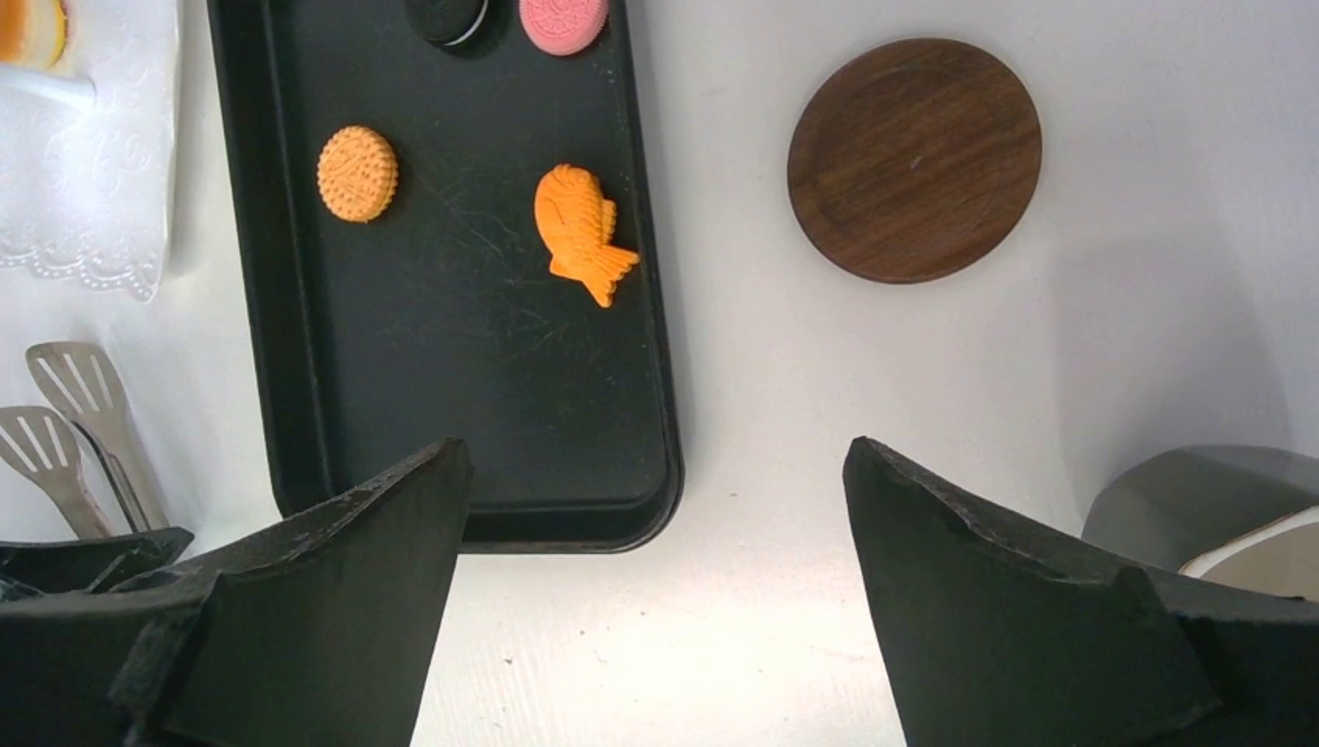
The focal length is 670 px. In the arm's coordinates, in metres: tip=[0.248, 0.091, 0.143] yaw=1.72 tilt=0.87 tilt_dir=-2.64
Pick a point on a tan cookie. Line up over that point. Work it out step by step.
Tan cookie: at (360, 164)
Spot straight below the gripper: (787, 385)
Offset right in the picture ≈ -0.218 m
Offset up in the picture ≈ 0.106 m
Picture right, in the arm's axes = (cos(yaw), sin(yaw)) = (cos(1.72), sin(1.72)) = (-0.149, 0.989)
Picture up, in the arm's axes = (-sin(yaw), cos(yaw)) = (-0.989, -0.149)
Move = offset right · picture right + offset up · picture up = -0.218 · (-0.149, 0.989) + 0.106 · (-0.989, -0.149) = (-0.072, -0.231) m
New position = tip + move = (0.248, 0.091) + (-0.072, -0.231) = (0.176, -0.140) m
Length of the move = √((-0.072)² + (-0.231)²) = 0.242 m
Lined up before moving (within 0.02 m)? 0.242 ≥ 0.02, so no
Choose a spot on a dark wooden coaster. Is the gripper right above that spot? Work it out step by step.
Dark wooden coaster: at (913, 156)
Spot straight below the gripper: (787, 385)
Offset right in the picture ≈ 0.047 m
Offset up in the picture ≈ 0.088 m
Picture right, in the arm's axes = (cos(yaw), sin(yaw)) = (cos(1.72), sin(1.72)) = (-0.149, 0.989)
Picture up, in the arm's axes = (-sin(yaw), cos(yaw)) = (-0.989, -0.149)
Move = offset right · picture right + offset up · picture up = 0.047 · (-0.149, 0.989) + 0.088 · (-0.989, -0.149) = (-0.094, 0.033) m
New position = tip + move = (0.248, 0.091) + (-0.094, 0.033) = (0.154, 0.124) m
Length of the move = √((-0.094)² + 0.033²) = 0.100 m
Lined up (within 0.02 m)? 0.100 ≥ 0.02, so no
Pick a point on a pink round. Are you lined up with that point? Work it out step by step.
Pink round: at (560, 35)
Spot straight below the gripper: (787, 385)
Offset right in the picture ≈ -0.102 m
Offset up in the picture ≈ 0.152 m
Picture right, in the arm's axes = (cos(yaw), sin(yaw)) = (cos(1.72), sin(1.72)) = (-0.149, 0.989)
Picture up, in the arm's axes = (-sin(yaw), cos(yaw)) = (-0.989, -0.149)
Move = offset right · picture right + offset up · picture up = -0.102 · (-0.149, 0.989) + 0.152 · (-0.989, -0.149) = (-0.135, -0.124) m
New position = tip + move = (0.248, 0.091) + (-0.135, -0.124) = (0.113, -0.033) m
Length of the move = √((-0.135)² + (-0.124)²) = 0.183 m
Lined up (within 0.02 m)? 0.183 ≥ 0.02, so no
